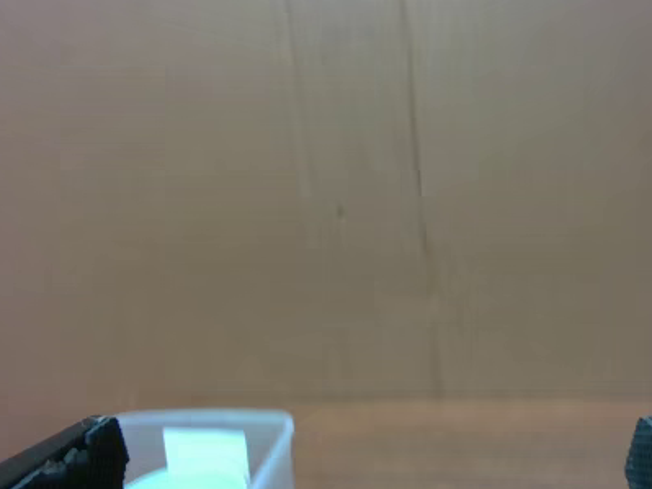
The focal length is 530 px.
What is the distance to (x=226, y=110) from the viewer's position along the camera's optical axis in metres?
0.650

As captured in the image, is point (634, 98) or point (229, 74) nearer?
point (634, 98)

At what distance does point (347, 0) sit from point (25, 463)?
583 mm

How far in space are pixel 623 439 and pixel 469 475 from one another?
16.4 centimetres

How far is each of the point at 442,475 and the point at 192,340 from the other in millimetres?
393

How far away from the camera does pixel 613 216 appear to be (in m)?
0.535

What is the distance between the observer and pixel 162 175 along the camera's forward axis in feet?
2.294

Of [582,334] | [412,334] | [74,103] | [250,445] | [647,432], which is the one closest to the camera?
[647,432]

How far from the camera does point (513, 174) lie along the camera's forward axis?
1.835 ft

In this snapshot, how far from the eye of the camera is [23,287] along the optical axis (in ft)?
2.681

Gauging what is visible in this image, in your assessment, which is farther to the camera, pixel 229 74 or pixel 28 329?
pixel 28 329

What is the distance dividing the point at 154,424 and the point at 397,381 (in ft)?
0.976

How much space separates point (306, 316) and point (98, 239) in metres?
0.311

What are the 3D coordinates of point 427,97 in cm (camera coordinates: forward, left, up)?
(57.1, -11.1, 16.0)

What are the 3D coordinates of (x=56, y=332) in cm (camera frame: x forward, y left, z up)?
(81.8, 39.9, -13.2)

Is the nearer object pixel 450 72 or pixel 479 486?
pixel 479 486

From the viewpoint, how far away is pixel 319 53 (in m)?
0.599

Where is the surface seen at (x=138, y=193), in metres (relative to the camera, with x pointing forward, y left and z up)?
(0.717, 0.244, 0.066)

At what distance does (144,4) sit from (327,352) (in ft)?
1.569

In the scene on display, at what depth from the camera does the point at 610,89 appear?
51.1cm

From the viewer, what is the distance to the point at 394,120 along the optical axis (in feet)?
1.931

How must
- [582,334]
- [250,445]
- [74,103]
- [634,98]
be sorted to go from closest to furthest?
[250,445]
[634,98]
[582,334]
[74,103]

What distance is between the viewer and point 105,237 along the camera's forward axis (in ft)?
2.460
